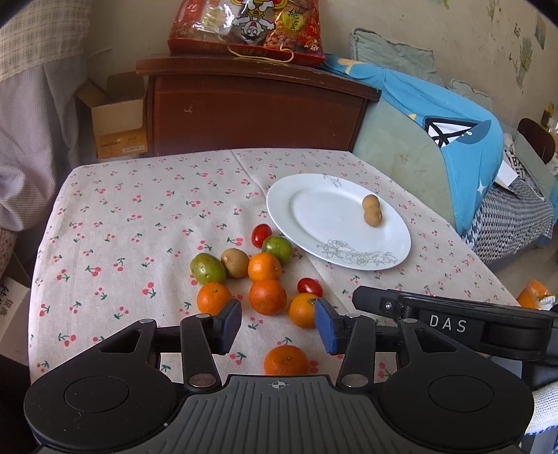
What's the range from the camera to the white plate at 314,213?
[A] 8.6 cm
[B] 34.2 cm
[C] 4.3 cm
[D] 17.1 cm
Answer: B
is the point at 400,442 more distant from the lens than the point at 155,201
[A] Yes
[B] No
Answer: B
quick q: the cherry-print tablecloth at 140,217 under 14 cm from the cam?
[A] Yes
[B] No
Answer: B
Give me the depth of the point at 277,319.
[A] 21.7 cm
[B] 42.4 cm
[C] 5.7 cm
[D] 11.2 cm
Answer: A
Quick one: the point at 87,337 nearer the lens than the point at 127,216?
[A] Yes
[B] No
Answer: A
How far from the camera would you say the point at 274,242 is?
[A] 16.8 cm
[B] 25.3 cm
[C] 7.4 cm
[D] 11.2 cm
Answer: B
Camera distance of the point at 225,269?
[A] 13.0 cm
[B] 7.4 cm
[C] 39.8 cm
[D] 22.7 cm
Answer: D
